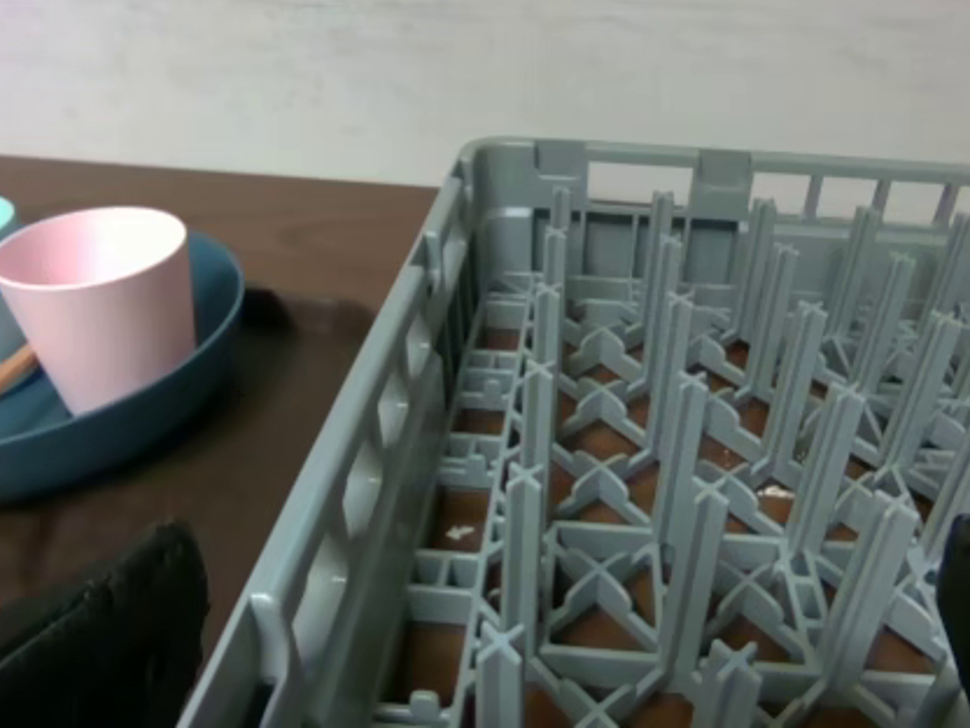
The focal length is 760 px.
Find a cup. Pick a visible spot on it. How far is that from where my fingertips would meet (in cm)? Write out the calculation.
Where the fingertips would meet: pixel (553, 583), depth: about 9.5 cm
Cup: pixel (82, 323), depth: about 30.6 cm
Forward = object depth - fingertip depth = 30.6 - 9.5 = 21.1 cm
Right of the fingertips: about -19.2 cm
Down from the fingertips: about -2.7 cm
Straight-line distance = sqrt(forward^2 + right^2 + down^2) = sqrt(21.1^2 + (-19.2)^2 + (-2.7)^2) = 28.7 cm
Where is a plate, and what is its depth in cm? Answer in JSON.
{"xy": [31, 449], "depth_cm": 28.3}
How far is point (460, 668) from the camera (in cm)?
24.8
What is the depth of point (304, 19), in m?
0.569
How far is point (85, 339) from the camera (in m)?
0.311
